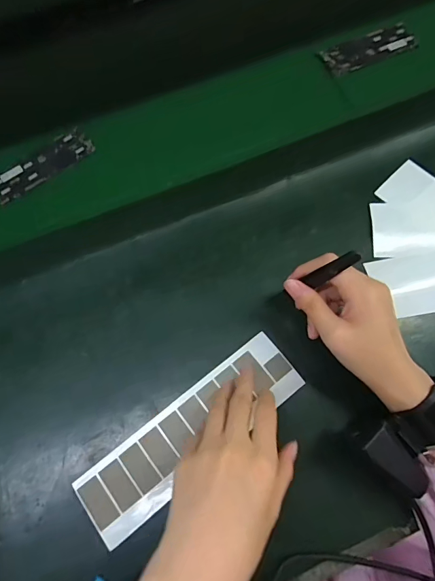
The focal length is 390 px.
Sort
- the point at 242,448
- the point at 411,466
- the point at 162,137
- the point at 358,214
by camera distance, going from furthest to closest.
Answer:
1. the point at 162,137
2. the point at 358,214
3. the point at 411,466
4. the point at 242,448

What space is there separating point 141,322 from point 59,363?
8.7 cm

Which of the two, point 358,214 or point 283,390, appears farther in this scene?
point 358,214

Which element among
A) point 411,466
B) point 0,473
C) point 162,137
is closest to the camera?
point 411,466

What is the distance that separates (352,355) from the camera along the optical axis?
0.990 feet

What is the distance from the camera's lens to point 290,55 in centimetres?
53.9

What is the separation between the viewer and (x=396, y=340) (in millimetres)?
305

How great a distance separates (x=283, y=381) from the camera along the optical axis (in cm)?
36.2

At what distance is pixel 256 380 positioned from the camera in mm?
342

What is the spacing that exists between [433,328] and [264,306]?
0.544 ft

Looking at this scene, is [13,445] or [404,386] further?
[13,445]

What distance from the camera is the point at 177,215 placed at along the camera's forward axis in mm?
421

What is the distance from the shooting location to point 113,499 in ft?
1.100

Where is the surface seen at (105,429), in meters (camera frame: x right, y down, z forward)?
(-0.103, 0.127, 0.354)

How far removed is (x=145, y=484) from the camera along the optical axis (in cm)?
33.8

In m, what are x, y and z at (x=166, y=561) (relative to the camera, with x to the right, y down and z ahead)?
(-0.031, 0.166, 0.237)

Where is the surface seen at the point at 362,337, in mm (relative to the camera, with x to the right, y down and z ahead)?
(111, 36, 296)

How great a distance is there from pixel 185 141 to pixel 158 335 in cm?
23.8

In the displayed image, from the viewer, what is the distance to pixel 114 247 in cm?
39.8

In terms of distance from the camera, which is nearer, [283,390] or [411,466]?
[411,466]

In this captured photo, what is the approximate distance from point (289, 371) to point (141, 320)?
15.1 centimetres

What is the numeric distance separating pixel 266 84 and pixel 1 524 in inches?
22.11
